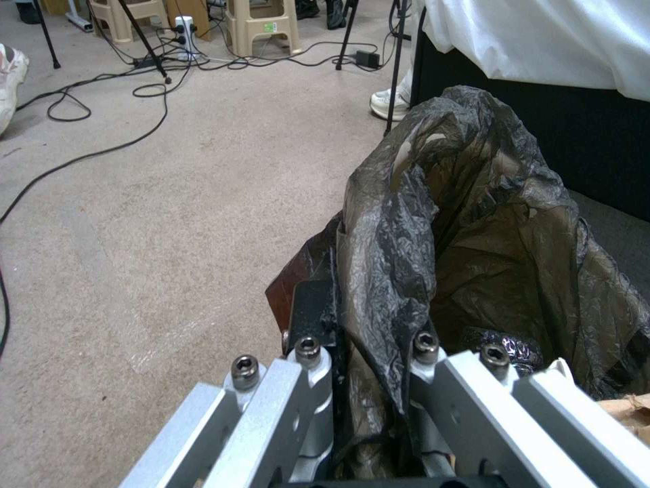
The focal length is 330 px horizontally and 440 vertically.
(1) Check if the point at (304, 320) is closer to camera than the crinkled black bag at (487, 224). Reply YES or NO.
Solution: YES.
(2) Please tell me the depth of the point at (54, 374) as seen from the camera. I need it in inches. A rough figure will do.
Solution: Roughly 22 inches.
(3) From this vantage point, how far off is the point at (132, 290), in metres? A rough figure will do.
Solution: Roughly 0.69 metres.
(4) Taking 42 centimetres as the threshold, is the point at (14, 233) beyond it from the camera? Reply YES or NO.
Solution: YES.
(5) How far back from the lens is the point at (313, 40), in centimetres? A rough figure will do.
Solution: Roughly 199 centimetres.
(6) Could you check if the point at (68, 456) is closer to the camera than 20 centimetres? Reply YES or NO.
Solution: NO.
